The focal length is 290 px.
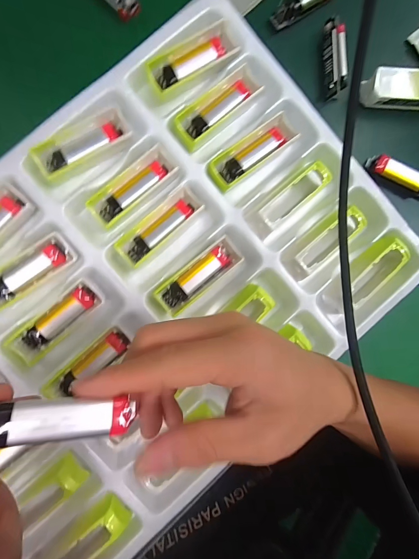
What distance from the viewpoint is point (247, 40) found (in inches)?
9.89

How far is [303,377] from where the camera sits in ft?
0.475

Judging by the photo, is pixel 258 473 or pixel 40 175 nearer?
pixel 40 175

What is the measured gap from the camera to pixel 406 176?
27.3 cm

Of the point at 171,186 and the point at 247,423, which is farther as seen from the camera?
the point at 171,186

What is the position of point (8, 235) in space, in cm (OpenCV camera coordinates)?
(-16.7, -3.7, 24.1)

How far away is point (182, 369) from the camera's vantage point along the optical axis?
5.22 inches

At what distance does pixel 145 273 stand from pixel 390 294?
0.225 meters

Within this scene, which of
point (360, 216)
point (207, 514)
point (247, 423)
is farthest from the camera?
point (207, 514)

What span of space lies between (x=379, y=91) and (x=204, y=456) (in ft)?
1.053

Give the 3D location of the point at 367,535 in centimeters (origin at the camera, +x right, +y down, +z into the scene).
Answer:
(10.5, 17.0, 19.4)

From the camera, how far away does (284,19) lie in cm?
26.9

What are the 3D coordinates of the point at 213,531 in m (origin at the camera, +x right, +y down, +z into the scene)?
(0.004, 0.233, 0.269)

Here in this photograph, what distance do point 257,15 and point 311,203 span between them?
18.4 cm

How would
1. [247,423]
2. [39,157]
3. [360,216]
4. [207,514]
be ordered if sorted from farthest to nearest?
[207,514]
[360,216]
[39,157]
[247,423]

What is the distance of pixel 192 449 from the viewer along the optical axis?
0.129 meters

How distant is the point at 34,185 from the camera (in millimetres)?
240

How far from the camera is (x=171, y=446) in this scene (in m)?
0.128

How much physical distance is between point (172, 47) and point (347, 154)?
0.574 feet

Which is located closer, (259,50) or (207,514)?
(259,50)

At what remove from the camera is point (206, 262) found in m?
0.254

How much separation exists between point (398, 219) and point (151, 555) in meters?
0.381

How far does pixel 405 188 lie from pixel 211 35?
0.227 m
